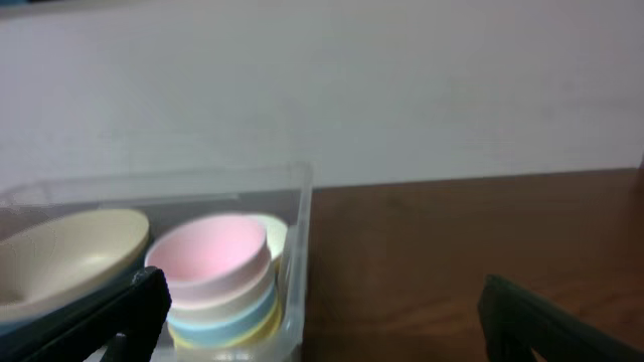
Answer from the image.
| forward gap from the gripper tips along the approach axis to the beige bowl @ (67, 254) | 237 millimetres. |
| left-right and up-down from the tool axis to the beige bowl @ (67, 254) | Left 299 millimetres / down 169 millimetres. |
